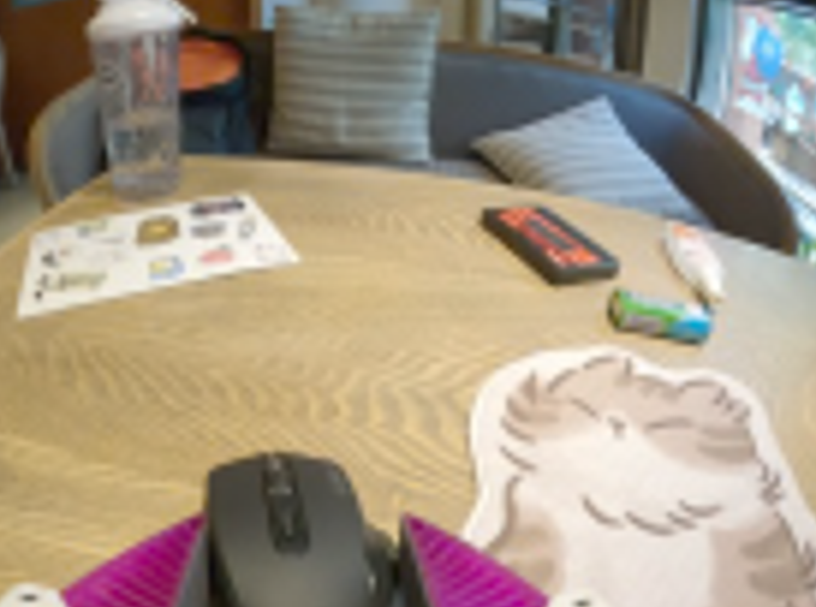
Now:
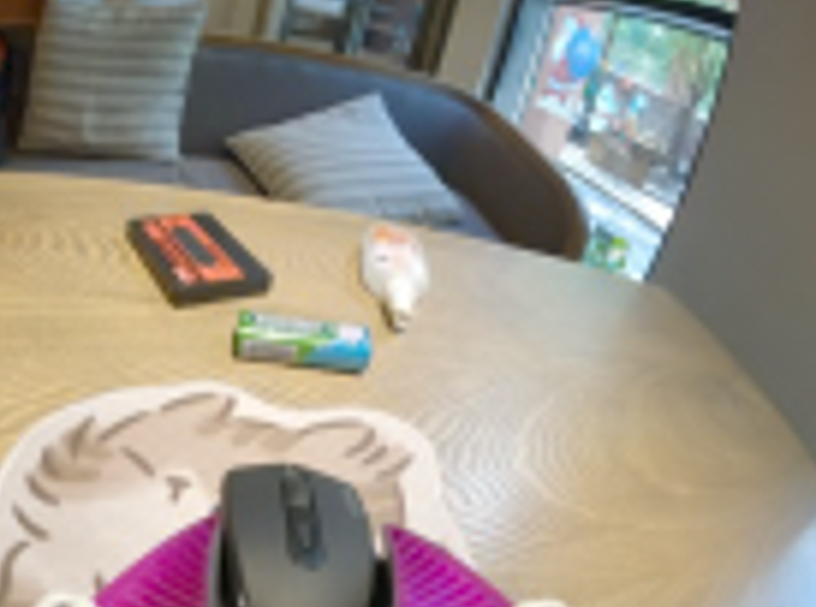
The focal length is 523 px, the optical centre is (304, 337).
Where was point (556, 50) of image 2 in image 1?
[745, 50]
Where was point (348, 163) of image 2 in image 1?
[592, 165]
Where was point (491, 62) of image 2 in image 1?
[690, 62]
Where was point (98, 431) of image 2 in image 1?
[544, 384]
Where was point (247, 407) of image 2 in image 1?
[641, 367]
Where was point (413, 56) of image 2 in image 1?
[617, 57]
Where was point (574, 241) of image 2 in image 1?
[788, 239]
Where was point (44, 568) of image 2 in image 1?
[541, 496]
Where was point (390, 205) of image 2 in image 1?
[633, 206]
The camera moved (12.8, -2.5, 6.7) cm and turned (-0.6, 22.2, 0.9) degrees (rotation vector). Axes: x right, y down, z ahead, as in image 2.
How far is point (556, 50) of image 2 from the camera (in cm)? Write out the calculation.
Match in image 1: (745, 50)
Lens distortion: too large to triangulate
Depth ≈ 161.2 cm
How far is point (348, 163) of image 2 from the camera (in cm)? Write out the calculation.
Match in image 1: (592, 165)
Lens distortion: too large to triangulate
Depth ≈ 118.7 cm
